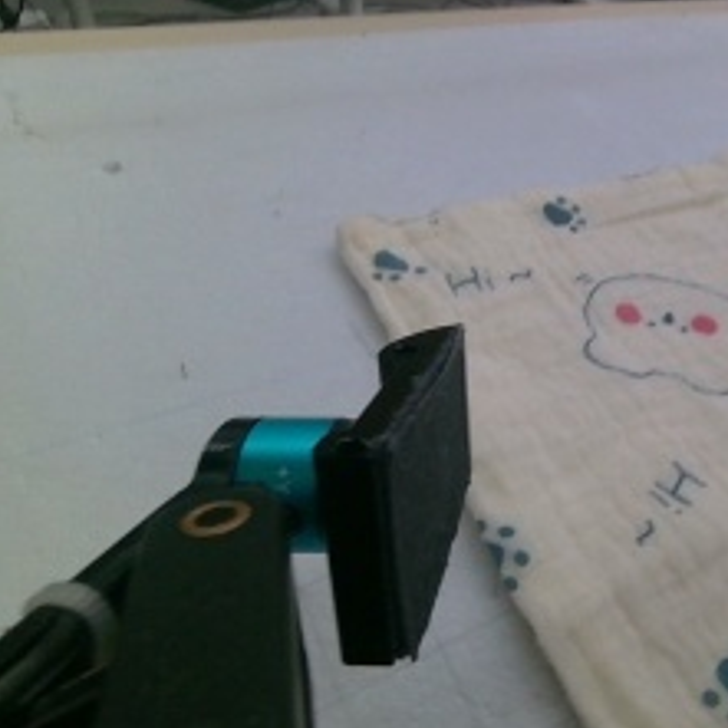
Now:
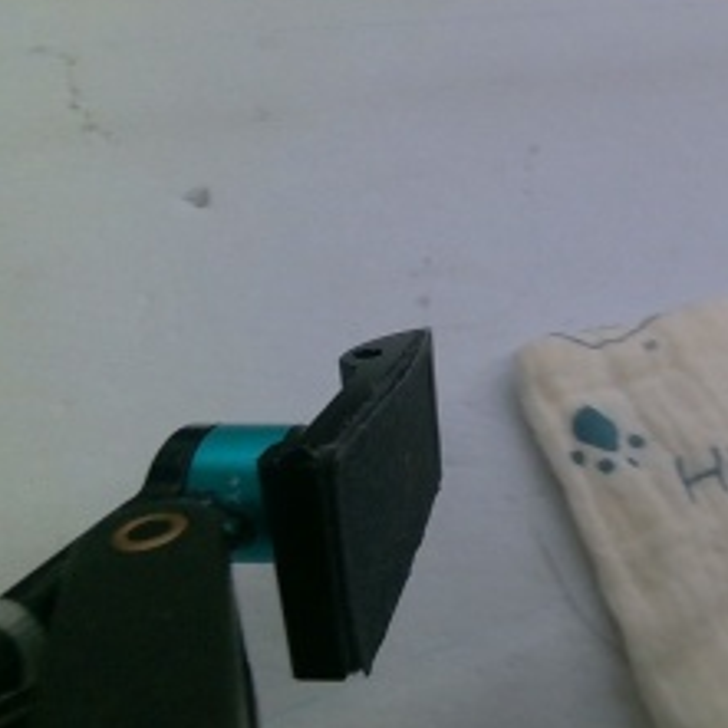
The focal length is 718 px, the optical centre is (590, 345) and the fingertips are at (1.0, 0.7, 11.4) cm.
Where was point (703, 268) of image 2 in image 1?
[478, 181]
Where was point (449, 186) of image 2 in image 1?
[298, 151]
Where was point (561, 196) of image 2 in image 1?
[378, 150]
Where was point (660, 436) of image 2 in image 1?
[437, 265]
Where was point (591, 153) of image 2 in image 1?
[403, 127]
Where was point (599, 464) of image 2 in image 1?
[391, 276]
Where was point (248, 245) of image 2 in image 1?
[149, 191]
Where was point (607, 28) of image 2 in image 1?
[424, 59]
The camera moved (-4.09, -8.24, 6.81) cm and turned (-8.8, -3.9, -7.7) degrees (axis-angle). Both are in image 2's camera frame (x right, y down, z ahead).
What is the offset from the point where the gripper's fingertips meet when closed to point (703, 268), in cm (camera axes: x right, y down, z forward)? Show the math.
Same point in image 1: (478, 181)
Lens distortion: small
Corrected for the turn = (478, 181) rotated by (8.8, 3.9, 7.7) degrees = (555, 51)
Disparity in y = 51 - 268 = -217 px
Pixels from centre = 51 - 345 = -294 px
Depth = (focal length * move down - pixels from centre * move ahead) / disparity = (718 * (-8.24) - (-294) * 6.81) / (-217) = (-5916.32 - (-2002.14)) / (-217) = -3914.18 / (-217) = 18.0 cm
Right of the camera = (x - centre x) * depth / focal length = (703 - 590) * 18.0 / 718 = 2.8 cm
Down from the camera = (y - centre y) * depth / focal length = (268 - 345) * 18.0 / 718 = -1.9 cm
From the fingertips = (right, down, depth) - fingertips = (2.8, -1.9, 18.0) - (1.0, 0.7, 11.4) = (1.8, -2.6, 6.6) cm
Between the fingers? no
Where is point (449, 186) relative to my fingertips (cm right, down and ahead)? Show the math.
Same point in image 1: (298, 151)
Lens distortion: small
Corrected for the turn = (298, 151) rotated by (8.8, 3.9, 7.7) degrees = (375, -3)
Disparity in y = -3 - 186 = -189 px
Pixels from centre = -3 - 345 = -348 px
Depth = (focal length * move down - pixels from centre * move ahead) / disparity = (718 * (-8.24) - (-348) * 6.81) / (-189) = (-5916.32 - (-2369.88)) / (-189) = -3546.44 / (-189) = 18.8 cm
Right of the camera = (x - centre x) * depth / focal length = (449 - 590) * 18.8 / 718 = -3.7 cm
Down from the camera = (y - centre y) * depth / focal length = (186 - 345) * 18.8 / 718 = -4.2 cm
From the fingertips = (right, down, depth) - fingertips = (-3.7, -4.2, 18.8) - (1.0, 0.7, 11.4) = (-4.7, -4.9, 7.4) cm
Between the fingers? no
